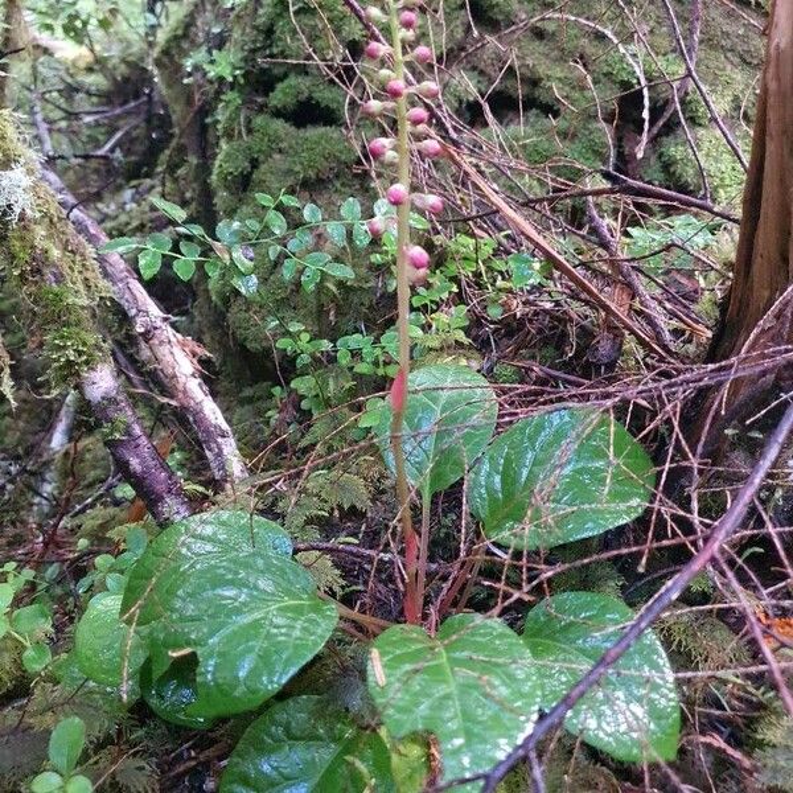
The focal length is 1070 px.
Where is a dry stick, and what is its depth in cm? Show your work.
Pixel: (160, 346)
Edges: (46, 169), (242, 479)
Size in pixels = √((242 − 46)² + (479 − 169)²) = 367 px
Physical size ≈ 19.0 cm
Depth = focal length × physical size ÷ size in pixels = 1070 × 19.0 ÷ 367 = 55.4 cm
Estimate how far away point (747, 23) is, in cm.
70.1
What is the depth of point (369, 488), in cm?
51.8
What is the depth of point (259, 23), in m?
0.658
